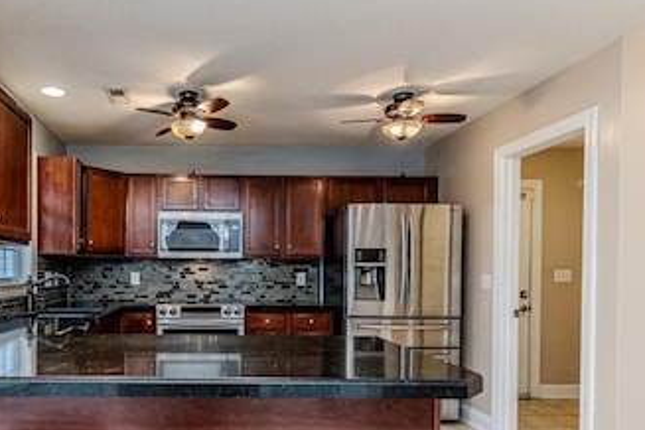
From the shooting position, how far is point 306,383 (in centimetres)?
135

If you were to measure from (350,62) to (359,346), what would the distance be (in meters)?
1.76

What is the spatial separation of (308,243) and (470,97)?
1781mm

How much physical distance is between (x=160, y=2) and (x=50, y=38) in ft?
2.25

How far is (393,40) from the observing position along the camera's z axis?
3.04 metres

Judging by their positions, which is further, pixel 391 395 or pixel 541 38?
pixel 541 38

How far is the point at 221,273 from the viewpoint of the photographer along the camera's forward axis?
5255 millimetres

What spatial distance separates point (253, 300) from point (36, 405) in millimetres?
3804

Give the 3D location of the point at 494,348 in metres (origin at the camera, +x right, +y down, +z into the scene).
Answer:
(1.15, 0.95, 4.20)

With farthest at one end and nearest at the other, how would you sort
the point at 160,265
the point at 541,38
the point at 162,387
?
the point at 160,265 > the point at 541,38 > the point at 162,387

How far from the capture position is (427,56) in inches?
129

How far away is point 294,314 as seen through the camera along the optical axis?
4840 mm

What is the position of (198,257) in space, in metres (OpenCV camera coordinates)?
(-1.11, 0.38, 4.92)

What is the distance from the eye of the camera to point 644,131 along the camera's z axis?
3255 mm

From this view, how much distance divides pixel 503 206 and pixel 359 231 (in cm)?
100

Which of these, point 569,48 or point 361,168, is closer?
point 569,48

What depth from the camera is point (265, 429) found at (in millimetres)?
1649

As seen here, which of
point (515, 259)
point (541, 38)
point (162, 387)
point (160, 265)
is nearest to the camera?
point (162, 387)

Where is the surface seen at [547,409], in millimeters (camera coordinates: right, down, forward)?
(1895, 1715, 5273)

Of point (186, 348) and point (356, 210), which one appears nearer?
point (186, 348)

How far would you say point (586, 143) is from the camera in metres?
3.49

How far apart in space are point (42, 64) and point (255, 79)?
4.00ft

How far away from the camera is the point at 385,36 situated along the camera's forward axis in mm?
2990
